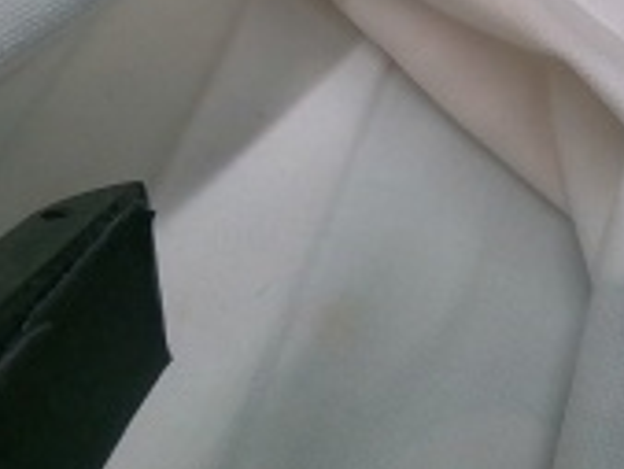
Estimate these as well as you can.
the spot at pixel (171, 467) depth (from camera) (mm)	151
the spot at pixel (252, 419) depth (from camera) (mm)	155
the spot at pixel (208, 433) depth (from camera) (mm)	153
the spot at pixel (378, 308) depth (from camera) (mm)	163
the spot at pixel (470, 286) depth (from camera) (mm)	165
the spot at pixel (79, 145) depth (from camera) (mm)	168
